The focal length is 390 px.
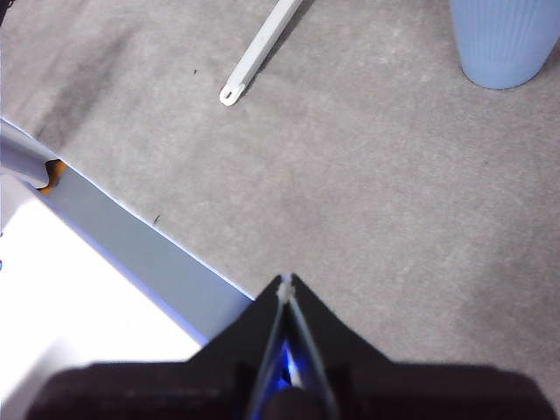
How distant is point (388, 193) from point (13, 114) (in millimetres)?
483

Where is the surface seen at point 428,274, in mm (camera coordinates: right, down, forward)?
(95, 44, 268)

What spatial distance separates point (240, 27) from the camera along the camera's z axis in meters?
0.404

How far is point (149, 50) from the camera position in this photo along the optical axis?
44.3 cm

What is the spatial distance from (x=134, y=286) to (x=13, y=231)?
0.184 metres

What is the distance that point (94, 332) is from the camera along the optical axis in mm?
355

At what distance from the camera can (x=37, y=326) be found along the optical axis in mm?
380

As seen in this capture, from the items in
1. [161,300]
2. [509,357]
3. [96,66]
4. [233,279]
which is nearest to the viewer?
[509,357]

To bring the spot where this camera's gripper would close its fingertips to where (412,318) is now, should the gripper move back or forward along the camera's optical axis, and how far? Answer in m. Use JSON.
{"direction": "forward", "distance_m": 0.129}

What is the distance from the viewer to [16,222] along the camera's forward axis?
1.431 feet

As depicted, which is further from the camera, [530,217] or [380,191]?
[380,191]

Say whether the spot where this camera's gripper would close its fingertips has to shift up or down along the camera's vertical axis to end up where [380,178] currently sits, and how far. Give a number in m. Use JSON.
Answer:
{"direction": "up", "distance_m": 0.049}

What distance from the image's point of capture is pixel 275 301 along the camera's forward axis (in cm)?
10.8

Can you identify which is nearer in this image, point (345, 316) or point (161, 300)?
point (345, 316)

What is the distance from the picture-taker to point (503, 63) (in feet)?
0.834

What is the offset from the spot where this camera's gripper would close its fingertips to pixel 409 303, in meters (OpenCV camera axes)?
(0.083, 0.038, 0.132)

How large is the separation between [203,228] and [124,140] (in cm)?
14.8

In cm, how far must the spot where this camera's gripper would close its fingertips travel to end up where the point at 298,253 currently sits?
17.3

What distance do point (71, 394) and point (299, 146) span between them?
29.6 cm

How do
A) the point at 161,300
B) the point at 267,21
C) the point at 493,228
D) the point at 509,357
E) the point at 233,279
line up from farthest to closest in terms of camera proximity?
the point at 267,21
the point at 161,300
the point at 233,279
the point at 493,228
the point at 509,357

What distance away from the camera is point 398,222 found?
0.936 feet

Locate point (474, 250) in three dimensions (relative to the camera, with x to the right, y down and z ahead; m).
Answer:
(0.124, 0.028, 0.262)

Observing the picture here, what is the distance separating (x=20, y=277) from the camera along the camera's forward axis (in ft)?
1.341

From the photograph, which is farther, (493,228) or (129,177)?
(129,177)

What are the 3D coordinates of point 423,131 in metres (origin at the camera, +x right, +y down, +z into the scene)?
(0.104, -0.058, 0.300)

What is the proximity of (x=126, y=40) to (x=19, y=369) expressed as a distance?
1.200 ft

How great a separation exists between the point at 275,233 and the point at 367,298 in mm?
90
